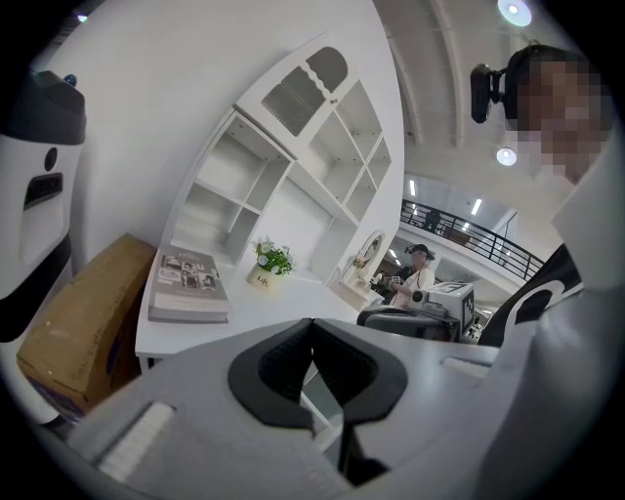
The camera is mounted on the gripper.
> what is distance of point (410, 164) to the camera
Roughly 4.080 metres
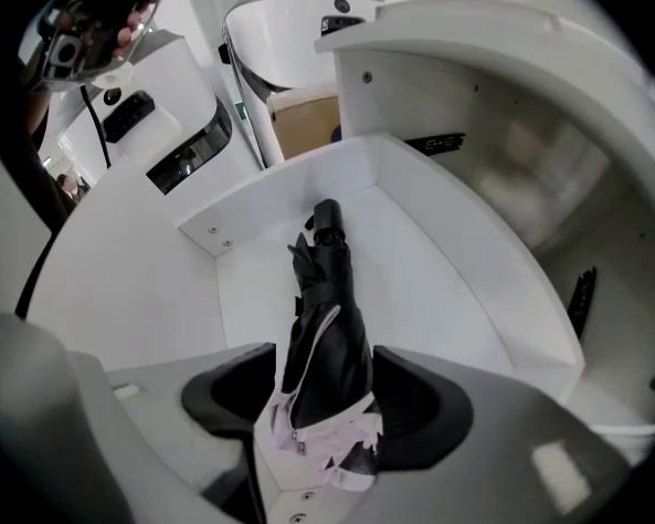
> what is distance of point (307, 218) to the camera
Roughly 0.234 metres
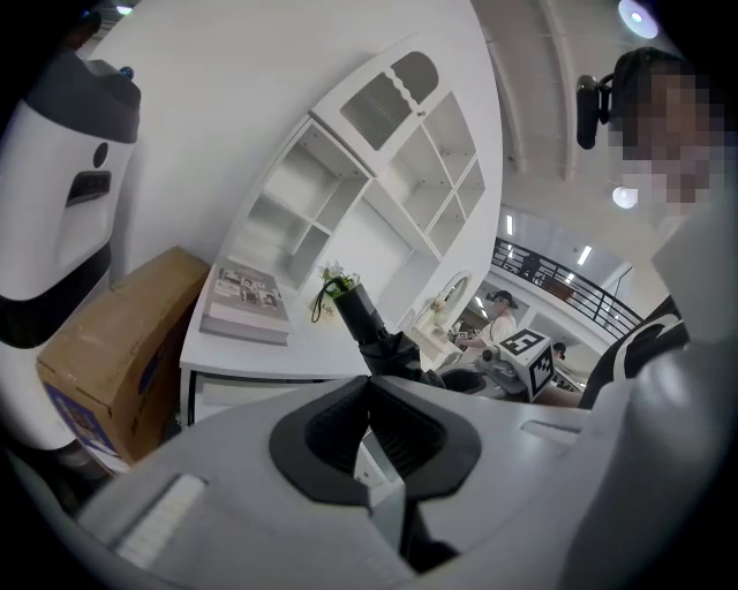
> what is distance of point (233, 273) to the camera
Roughly 0.368 metres
